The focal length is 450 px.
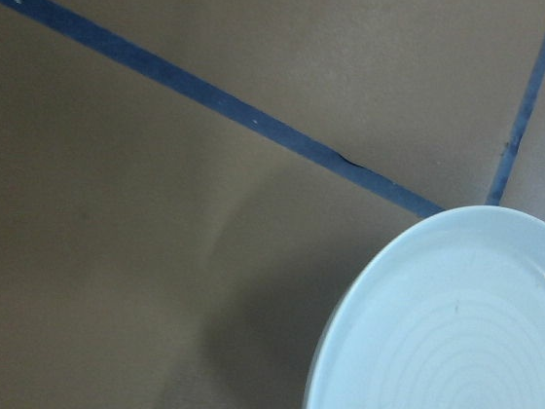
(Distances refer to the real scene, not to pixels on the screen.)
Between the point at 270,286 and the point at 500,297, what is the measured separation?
0.361ft

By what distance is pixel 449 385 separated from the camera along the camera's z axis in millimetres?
201

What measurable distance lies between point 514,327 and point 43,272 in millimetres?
216

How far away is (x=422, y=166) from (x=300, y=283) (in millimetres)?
96

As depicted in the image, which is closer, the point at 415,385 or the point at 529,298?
the point at 415,385

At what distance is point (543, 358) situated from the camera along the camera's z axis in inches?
8.81

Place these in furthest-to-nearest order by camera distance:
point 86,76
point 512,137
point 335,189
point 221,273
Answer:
point 512,137 → point 335,189 → point 221,273 → point 86,76

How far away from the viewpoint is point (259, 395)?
21.7 cm

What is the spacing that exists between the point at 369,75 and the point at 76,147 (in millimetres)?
147

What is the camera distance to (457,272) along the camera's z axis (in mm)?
203

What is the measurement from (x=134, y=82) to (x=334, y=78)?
0.097m

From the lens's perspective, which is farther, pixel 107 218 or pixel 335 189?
pixel 335 189

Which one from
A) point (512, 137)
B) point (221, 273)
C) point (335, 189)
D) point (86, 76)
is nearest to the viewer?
point (86, 76)

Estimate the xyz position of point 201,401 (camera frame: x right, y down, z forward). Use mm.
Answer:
(-33, 92, 209)

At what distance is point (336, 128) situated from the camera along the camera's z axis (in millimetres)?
231

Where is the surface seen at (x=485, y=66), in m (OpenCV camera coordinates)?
(0.123, -0.080, 0.264)

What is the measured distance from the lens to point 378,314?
0.187 metres

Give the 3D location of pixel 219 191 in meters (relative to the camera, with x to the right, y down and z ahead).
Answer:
(-0.024, -0.006, 0.209)

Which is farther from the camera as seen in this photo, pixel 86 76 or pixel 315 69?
pixel 315 69

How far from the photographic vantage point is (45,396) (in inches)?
7.28

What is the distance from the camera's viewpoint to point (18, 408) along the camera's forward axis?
0.595 feet

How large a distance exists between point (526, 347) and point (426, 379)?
62 mm

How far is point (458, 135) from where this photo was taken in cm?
26.0
